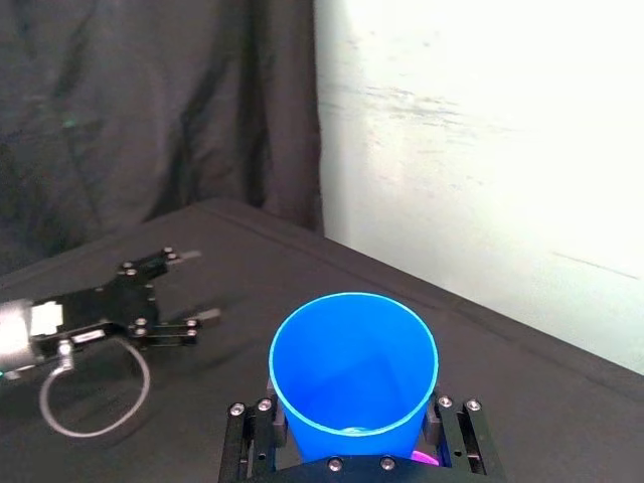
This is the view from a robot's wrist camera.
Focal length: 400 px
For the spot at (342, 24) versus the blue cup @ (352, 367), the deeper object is the spot at (342, 24).
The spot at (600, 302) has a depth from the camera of 25 in.
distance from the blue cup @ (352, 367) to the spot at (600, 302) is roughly 25 in
